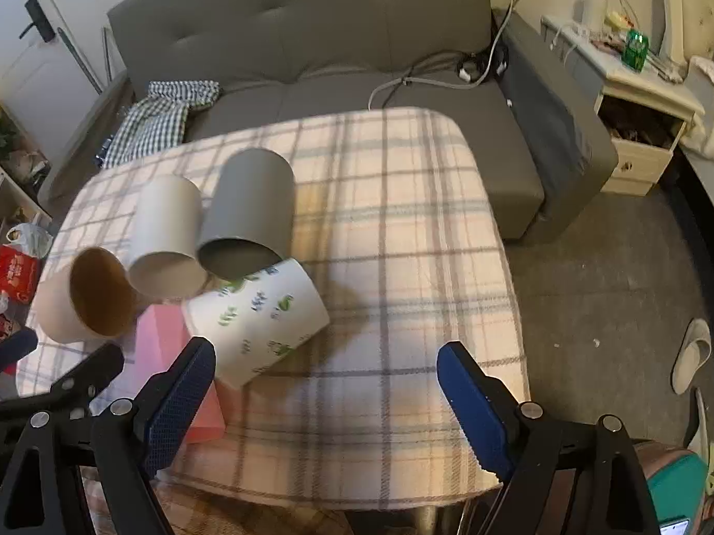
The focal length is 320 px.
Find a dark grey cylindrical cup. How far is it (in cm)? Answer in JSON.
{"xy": [248, 222], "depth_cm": 22.0}
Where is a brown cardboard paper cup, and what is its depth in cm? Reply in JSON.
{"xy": [86, 301], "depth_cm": 26.2}
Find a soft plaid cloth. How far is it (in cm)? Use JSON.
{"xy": [348, 423], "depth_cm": 19.7}
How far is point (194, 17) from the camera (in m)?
0.69
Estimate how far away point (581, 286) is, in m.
0.67
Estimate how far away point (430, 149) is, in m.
0.31
